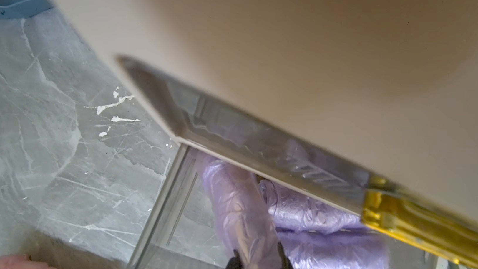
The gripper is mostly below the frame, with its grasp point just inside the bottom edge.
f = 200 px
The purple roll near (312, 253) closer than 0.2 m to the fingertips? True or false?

true

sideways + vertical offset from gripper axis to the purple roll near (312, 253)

right: 0.047 m and down: 0.052 m

